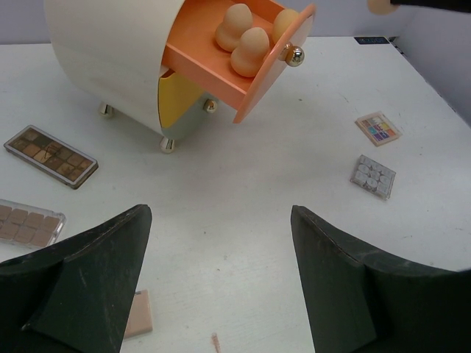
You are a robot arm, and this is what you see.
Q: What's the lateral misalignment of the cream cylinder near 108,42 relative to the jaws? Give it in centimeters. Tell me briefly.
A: Maybe 13.1 cm left.
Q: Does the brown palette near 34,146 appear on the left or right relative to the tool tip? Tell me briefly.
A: Left, as far as I can tell.
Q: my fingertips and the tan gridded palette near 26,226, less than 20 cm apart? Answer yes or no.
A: No.
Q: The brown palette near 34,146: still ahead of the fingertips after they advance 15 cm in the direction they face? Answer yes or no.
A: Yes.
